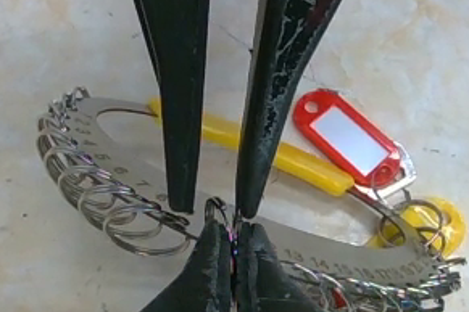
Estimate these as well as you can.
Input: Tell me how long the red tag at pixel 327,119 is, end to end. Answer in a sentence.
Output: The longest side of the red tag at pixel 327,119 is approximately 4.9 cm.
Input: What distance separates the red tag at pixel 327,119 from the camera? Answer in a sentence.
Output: From the lens, the red tag at pixel 327,119 is about 25.0 cm away.
